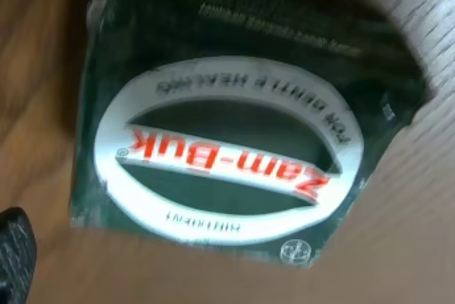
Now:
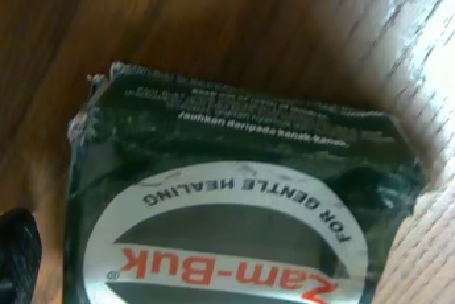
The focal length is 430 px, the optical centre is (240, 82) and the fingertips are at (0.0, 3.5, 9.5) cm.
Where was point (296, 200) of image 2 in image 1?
[304, 100]
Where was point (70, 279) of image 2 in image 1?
[81, 154]
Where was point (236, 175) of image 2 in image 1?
[251, 71]
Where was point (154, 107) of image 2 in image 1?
out of view
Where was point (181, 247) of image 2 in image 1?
[189, 133]
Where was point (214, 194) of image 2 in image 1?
[226, 87]
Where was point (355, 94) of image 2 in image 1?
[372, 4]
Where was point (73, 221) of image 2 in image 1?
[88, 98]
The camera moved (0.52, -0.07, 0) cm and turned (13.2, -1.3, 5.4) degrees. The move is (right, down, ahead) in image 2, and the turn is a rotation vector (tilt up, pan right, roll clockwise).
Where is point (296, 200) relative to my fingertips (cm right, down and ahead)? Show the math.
In image 1: (304, 100)
Lens distortion: small
With the camera's turn undone = (304, 100) rotated by (-13.2, 1.3, -5.4) degrees = (323, 195)
Parallax in x = 323 - 296 = 27 px
Pixels from centre = 323 - 240 = 83 px
Depth = (focal length * move right - pixels from centre * move ahead) / parallax = (430 * 0.52 - 83 * 0) / 27 = (223.6 - 0) / 27 = 223.6 / 27 = 8.3 cm
Right of the camera = (x - centre x) * depth / focal length = (296 - 240) * 8.3 / 430 = 1.1 cm
Down from the camera = (y - centre y) * depth / focal length = (200 - 82) * 8.3 / 430 = 2.3 cm
Offset = (right, down, depth) - fingertips = (1.1, 2.3, 8.3) - (0.0, 3.5, 9.5) = (1.1, -1.2, -1.2) cm
Between the fingers? maybe
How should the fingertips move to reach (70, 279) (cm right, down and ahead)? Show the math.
In image 1: (81, 154)
Lens distortion: small
With the camera's turn undone = (81, 154) rotated by (-13.2, 1.3, -5.4) degrees = (94, 276)
Parallax in x = 94 - 70 = 24 px
Pixels from centre = 94 - 240 = -146 px
Depth = (focal length * move right - pixels from centre * move ahead) / parallax = (430 * 0.52 - (-146) * 0) / 24 = (223.6 - 0) / 24 = 223.6 / 24 = 9.3 cm
Right of the camera = (x - centre x) * depth / focal length = (70 - 240) * 9.3 / 430 = -3.7 cm
Down from the camera = (y - centre y) * depth / focal length = (279 - 82) * 9.3 / 430 = 4.3 cm
Offset = (right, down, depth) - fingertips = (-3.7, 4.3, 9.3) - (0.0, 3.5, 9.5) = (-3.7, 0.8, -0.2) cm
Between the fingers? maybe
